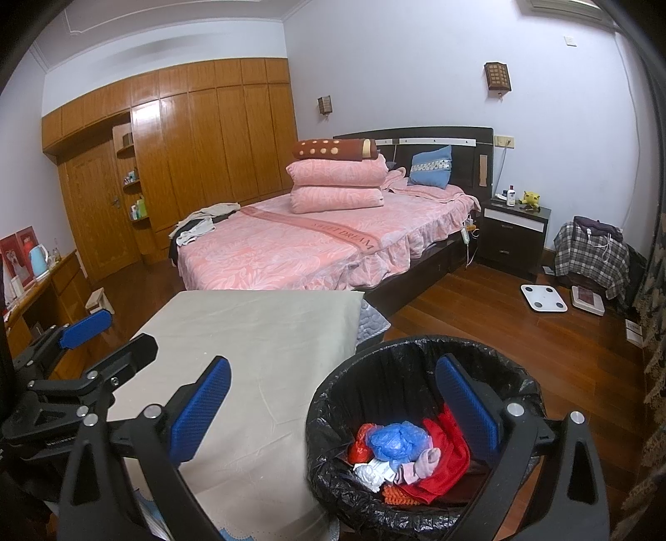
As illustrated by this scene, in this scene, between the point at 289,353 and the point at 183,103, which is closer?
the point at 289,353

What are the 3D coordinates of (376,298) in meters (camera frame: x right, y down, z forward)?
(0.199, 0.065, 1.157)

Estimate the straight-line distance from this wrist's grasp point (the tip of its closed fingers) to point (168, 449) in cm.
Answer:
9.2

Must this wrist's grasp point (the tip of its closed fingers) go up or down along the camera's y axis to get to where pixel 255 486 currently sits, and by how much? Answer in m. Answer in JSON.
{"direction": "down", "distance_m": 0.225}

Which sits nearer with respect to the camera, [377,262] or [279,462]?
[279,462]

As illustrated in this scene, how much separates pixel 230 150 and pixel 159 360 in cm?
325.9

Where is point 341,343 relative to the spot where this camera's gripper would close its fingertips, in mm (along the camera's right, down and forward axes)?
(16, 79, 360)

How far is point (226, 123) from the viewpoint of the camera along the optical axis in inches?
105.55

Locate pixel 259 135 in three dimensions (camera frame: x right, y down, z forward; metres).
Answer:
(-1.035, -2.085, 3.050)

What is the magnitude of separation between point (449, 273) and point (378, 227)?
716mm

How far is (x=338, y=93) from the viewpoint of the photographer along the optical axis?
246.8 centimetres

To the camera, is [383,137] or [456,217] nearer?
[456,217]

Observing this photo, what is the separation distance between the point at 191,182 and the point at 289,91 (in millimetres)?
1995

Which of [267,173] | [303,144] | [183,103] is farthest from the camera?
[267,173]

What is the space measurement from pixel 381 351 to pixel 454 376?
33.8 cm

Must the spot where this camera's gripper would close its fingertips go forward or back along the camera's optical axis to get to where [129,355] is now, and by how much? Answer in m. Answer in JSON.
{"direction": "back", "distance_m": 0.028}

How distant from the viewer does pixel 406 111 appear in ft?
6.460

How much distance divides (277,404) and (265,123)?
3730 mm

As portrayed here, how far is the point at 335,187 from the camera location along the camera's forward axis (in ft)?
4.965

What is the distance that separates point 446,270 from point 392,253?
0.602 meters

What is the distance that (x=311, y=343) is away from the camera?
489mm

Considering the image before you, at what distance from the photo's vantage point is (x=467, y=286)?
1471 mm

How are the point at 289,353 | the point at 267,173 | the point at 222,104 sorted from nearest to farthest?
the point at 289,353 → the point at 222,104 → the point at 267,173

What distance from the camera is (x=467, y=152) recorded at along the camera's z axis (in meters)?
1.661

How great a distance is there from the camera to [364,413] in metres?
0.406

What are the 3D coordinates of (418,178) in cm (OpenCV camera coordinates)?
(68.7, -85.4, 187.2)

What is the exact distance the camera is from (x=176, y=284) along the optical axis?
7.039 ft
